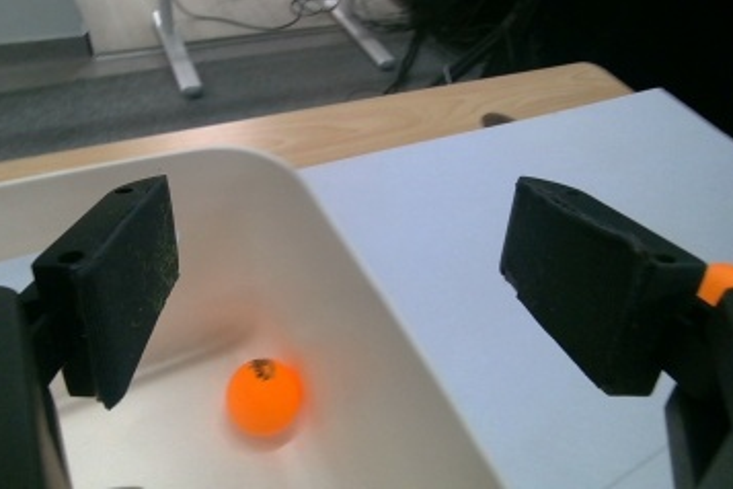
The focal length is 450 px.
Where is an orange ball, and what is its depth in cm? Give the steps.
Pixel: (263, 397)
Endpoints: (226, 398), (304, 398)
Span in pixels = 304 − 226 = 78 px
Physical span ≈ 4.3 cm
Depth = focal length × physical span / span in pixels = 450 × 4.3 / 78 = 24.8 cm
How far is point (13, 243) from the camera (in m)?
0.174
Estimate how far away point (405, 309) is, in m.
0.318
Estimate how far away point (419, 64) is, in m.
1.896
